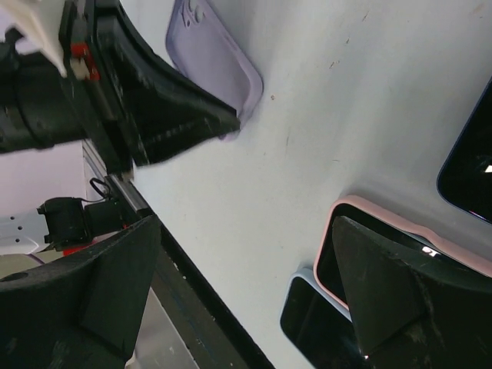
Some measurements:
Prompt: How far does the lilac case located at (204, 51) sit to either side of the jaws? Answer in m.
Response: left 0.044

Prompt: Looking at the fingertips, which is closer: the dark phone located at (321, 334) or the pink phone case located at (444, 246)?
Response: pink phone case

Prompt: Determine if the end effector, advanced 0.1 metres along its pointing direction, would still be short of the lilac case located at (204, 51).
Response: Yes

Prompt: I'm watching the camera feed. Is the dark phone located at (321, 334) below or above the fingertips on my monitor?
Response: Below

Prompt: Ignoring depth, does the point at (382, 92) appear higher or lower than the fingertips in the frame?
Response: Higher

